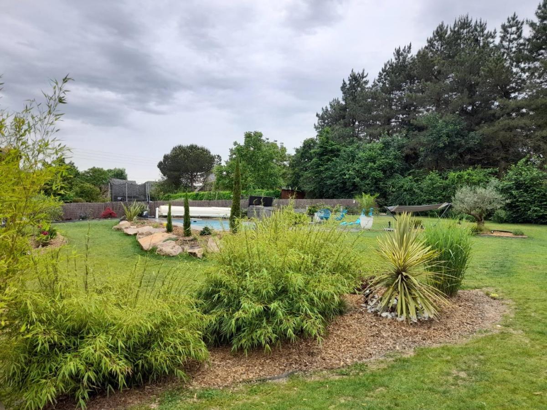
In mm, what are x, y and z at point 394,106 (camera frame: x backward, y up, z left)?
(-30078, 8978, -11061)

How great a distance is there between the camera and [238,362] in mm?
3354

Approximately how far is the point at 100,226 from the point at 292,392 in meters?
12.8

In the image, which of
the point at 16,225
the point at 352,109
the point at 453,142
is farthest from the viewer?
the point at 352,109

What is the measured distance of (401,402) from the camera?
2.55 m

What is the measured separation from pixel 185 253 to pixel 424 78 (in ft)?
86.9

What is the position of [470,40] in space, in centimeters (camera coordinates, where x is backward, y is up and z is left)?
(-2497, 1247, -1492)

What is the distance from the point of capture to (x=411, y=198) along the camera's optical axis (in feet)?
78.8

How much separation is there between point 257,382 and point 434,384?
1.52 m

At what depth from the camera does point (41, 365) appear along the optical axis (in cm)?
251

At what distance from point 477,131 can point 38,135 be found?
25.8 meters

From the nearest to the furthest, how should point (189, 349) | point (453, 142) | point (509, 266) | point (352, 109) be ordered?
point (189, 349), point (509, 266), point (453, 142), point (352, 109)

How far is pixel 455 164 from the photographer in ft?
81.4

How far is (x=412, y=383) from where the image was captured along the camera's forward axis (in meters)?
2.81

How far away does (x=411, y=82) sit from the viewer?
1151 inches

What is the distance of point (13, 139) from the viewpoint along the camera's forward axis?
2436 millimetres

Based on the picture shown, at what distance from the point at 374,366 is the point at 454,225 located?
2.71m

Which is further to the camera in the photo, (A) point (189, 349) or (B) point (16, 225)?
(A) point (189, 349)

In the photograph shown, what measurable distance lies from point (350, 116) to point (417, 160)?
8.43 metres

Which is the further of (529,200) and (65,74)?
(529,200)

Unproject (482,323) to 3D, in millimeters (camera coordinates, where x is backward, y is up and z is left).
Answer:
(-4082, -1473, -2587)

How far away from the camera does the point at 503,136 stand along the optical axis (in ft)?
70.0

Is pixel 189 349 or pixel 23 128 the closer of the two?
pixel 23 128
